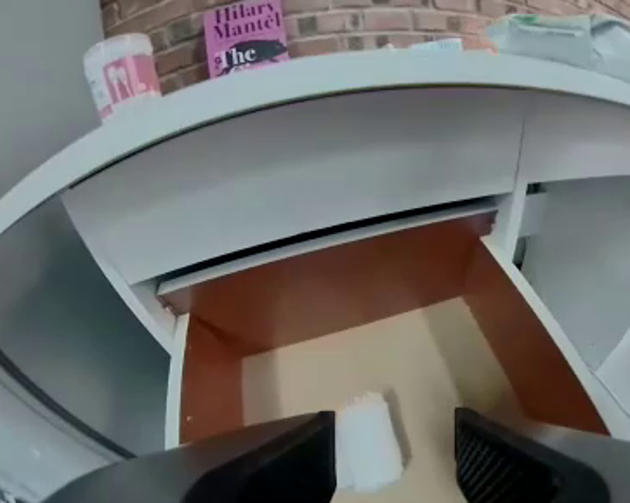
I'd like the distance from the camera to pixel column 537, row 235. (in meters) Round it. 0.66 meters
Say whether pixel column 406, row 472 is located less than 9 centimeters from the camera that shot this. No
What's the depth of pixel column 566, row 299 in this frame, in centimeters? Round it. 56 centimeters
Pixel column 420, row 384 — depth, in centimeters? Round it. 22 centimeters
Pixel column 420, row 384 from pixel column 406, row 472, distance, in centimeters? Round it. 9 centimeters
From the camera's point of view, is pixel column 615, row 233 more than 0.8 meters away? No
